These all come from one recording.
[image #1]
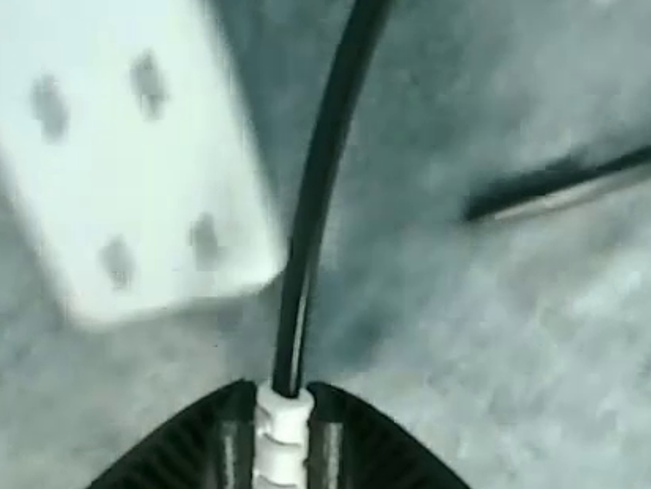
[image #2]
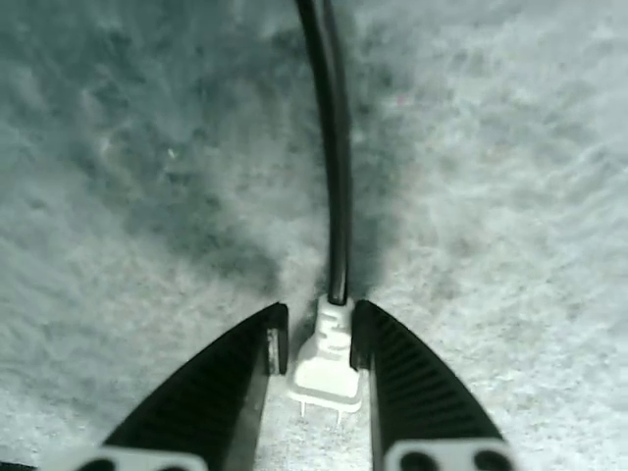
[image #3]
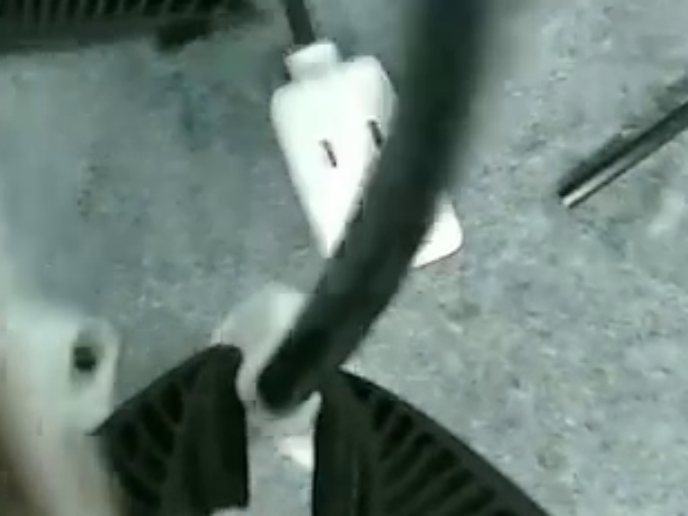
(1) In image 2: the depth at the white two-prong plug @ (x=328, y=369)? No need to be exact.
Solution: Roughly 123 mm.
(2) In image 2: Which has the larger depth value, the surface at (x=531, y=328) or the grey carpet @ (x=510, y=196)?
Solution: The surface at (x=531, y=328).
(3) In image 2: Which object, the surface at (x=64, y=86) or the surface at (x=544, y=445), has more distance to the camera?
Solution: The surface at (x=544, y=445).
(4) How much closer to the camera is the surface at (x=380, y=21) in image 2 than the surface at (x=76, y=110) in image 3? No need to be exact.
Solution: 163 mm.
